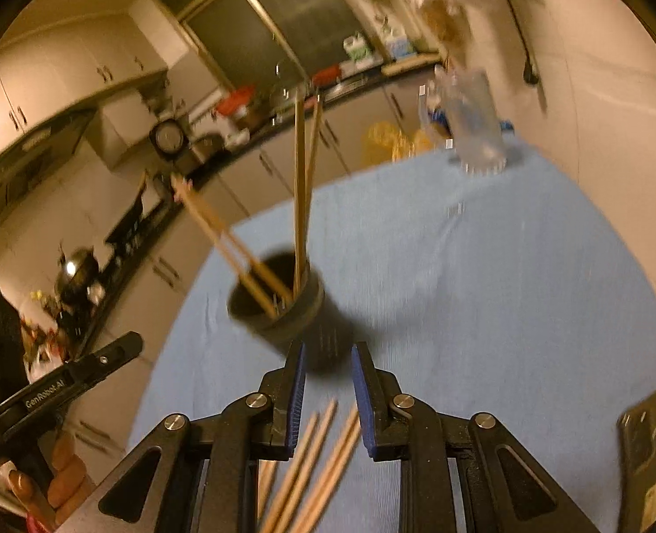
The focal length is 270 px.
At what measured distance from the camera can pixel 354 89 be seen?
43.33 inches

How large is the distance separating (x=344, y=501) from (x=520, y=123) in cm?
86.5

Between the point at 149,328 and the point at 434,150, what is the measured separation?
113.1 cm

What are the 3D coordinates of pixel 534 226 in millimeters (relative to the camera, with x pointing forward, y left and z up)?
(235, -230, 47)

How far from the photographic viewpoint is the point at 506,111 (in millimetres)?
578

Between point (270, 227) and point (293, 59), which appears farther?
point (293, 59)

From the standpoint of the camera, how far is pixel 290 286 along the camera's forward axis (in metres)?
0.247

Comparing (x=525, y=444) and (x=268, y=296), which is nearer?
(x=525, y=444)

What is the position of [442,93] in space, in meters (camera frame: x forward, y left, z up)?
(0.291, -0.156, 0.238)

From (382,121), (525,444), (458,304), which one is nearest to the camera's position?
(525,444)

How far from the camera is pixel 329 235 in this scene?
1.339 feet

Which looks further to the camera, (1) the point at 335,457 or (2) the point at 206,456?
(1) the point at 335,457

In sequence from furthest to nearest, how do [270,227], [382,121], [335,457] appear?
1. [382,121]
2. [270,227]
3. [335,457]

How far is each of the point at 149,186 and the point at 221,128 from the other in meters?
0.696

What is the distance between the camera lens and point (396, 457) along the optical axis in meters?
0.063

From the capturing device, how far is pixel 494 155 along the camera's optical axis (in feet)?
1.048

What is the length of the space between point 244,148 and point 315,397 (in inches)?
58.19

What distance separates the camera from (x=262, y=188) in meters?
1.563

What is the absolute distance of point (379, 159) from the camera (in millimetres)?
696

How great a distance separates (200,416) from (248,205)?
1.548 metres

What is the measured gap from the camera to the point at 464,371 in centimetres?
18.4

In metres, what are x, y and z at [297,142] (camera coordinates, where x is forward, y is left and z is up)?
(0.162, 0.020, 0.080)

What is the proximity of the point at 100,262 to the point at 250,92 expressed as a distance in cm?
139.9
